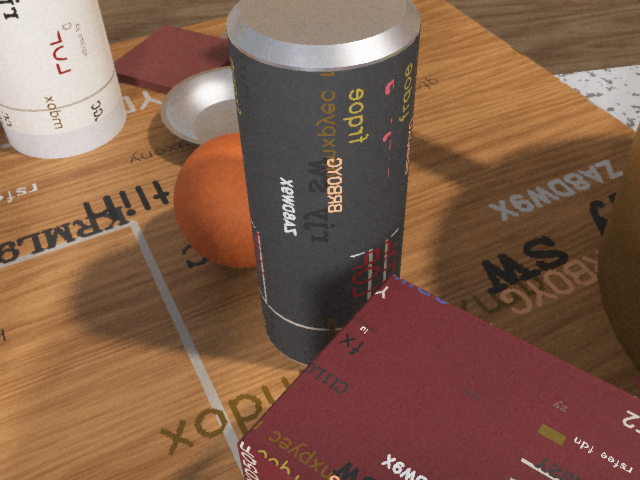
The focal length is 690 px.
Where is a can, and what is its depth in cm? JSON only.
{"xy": [323, 154], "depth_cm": 18.8}
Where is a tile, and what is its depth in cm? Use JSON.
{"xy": [171, 58], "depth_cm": 42.2}
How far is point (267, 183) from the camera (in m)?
0.20
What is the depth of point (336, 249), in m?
0.21
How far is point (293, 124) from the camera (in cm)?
18.3
